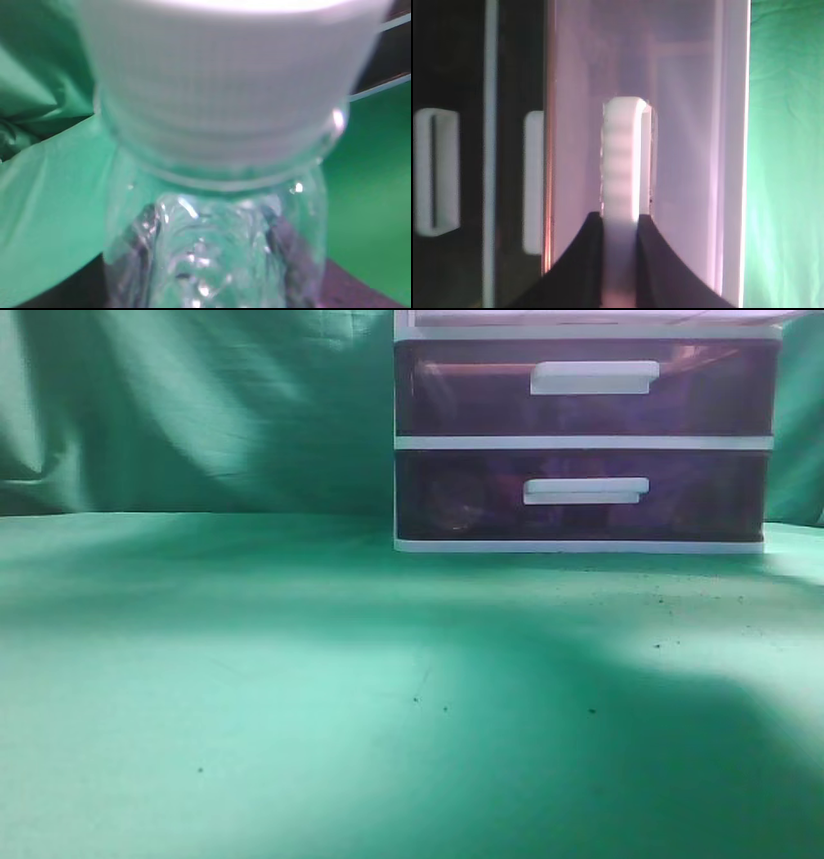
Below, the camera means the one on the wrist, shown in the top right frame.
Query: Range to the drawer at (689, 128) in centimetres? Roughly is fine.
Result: 22 cm
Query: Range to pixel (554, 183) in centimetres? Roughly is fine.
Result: 23 cm
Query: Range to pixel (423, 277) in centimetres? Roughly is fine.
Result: 27 cm
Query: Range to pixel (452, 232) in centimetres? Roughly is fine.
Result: 25 cm
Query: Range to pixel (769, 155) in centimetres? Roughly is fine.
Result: 42 cm
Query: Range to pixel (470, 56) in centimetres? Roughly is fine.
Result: 26 cm
